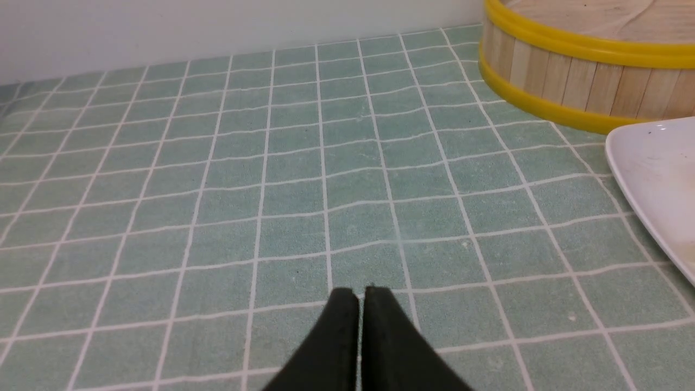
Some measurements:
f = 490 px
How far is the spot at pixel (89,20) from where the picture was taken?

0.506 meters.

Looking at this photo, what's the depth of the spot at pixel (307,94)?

0.467 meters.

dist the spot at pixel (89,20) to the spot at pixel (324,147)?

0.304 meters.

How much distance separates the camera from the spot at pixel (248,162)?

0.389 meters.

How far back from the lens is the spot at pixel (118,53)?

0.530 meters.

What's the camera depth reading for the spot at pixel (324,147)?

0.398 meters.

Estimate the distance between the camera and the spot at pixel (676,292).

0.269 meters.

